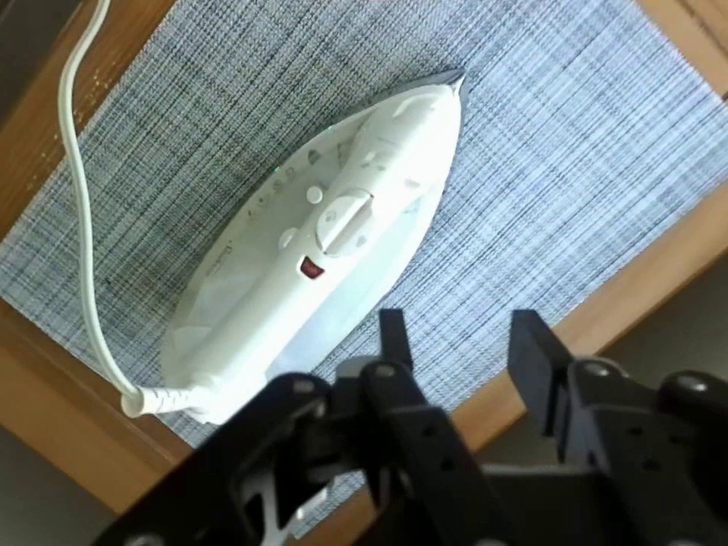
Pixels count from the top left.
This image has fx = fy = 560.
Relative to the camera, the white pressing iron at (325, 236) sits at a depth of 258 mm.
The estimated depth of point (218, 523) from the camera is 84 mm.
The estimated distance from the white pressing iron at (325, 236) to the woven grey mat at (552, 144) is 185 mm.
